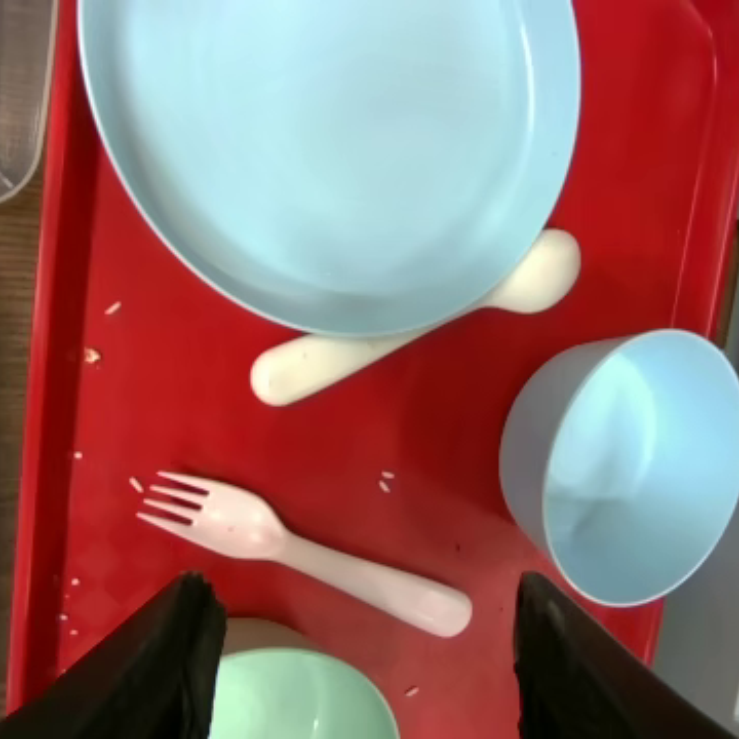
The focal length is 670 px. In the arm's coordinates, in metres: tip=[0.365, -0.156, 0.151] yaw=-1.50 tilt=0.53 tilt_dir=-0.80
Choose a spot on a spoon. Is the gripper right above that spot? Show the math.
Spoon: at (315, 360)
Going straight down, the gripper lands at: (186, 412)
Error right in the image ≈ 0.046 m
Error up in the image ≈ 0.018 m
Image right, in the arm's axes = (cos(yaw), sin(yaw)) = (cos(-1.50), sin(-1.50)) = (0.071, -0.997)
Image up, in the arm's axes = (-sin(yaw), cos(yaw)) = (0.997, 0.071)
Move = error right * image right + error up * image up = 0.046 * (0.071, -0.997) + 0.018 * (0.997, 0.071) = (0.021, -0.045) m
Goal = tip + move = (0.365, -0.156) + (0.021, -0.045) = (0.386, -0.201) m
Length of the move = sqrt(0.021^2 + (-0.045)^2) = 0.050 m
Lined up (within 0.02 m)? 0.050 >= 0.02, so no
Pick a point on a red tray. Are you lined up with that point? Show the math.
Red tray: at (154, 409)
Going straight down, the gripper lands at: (186, 412)
Error right in the image ≈ -0.011 m
Error up in the image ≈ 0.002 m
Image right, in the arm's axes = (cos(yaw), sin(yaw)) = (cos(-1.50), sin(-1.50)) = (0.071, -0.997)
Image up, in the arm's axes = (-sin(yaw), cos(yaw)) = (0.997, 0.071)
Move = error right * image right + error up * image up = -0.011 * (0.071, -0.997) + 0.002 * (0.997, 0.071) = (0.001, 0.011) m
Goal = tip + move = (0.365, -0.156) + (0.001, 0.011) = (0.366, -0.145) m
Length of the move = sqrt(0.001^2 + 0.011^2) = 0.011 m
Lined up (within 0.02 m)? 0.011 < 0.02, so yes
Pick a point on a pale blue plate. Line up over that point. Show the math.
Pale blue plate: at (341, 132)
Going straight down, the gripper lands at: (186, 412)
Error right in the image ≈ 0.057 m
Error up in the image ≈ 0.102 m
Image right, in the arm's axes = (cos(yaw), sin(yaw)) = (cos(-1.50), sin(-1.50)) = (0.071, -0.997)
Image up, in the arm's axes = (-sin(yaw), cos(yaw)) = (0.997, 0.071)
Move = error right * image right + error up * image up = 0.057 * (0.071, -0.997) + 0.102 * (0.997, 0.071) = (0.106, -0.050) m
Goal = tip + move = (0.365, -0.156) + (0.106, -0.050) = (0.471, -0.206) m
Length of the move = sqrt(0.106^2 + (-0.050)^2) = 0.117 m
Lined up before the move (within 0.02 m)? 0.117 >= 0.02, so no
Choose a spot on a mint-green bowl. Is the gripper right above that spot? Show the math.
Mint-green bowl: at (292, 694)
Going straight down, the gripper lands at: (186, 412)
Error right in the image ≈ 0.037 m
Error up in the image ≈ -0.113 m
Image right, in the arm's axes = (cos(yaw), sin(yaw)) = (cos(-1.50), sin(-1.50)) = (0.071, -0.997)
Image up, in the arm's axes = (-sin(yaw), cos(yaw)) = (0.997, 0.071)
Move = error right * image right + error up * image up = 0.037 * (0.071, -0.997) + (-0.113) * (0.997, 0.071) = (-0.110, -0.045) m
Goal = tip + move = (0.365, -0.156) + (-0.110, -0.045) = (0.255, -0.201) m
Length of the move = sqrt((-0.110)^2 + (-0.045)^2) = 0.119 m
Lined up (within 0.02 m)? 0.119 >= 0.02, so no
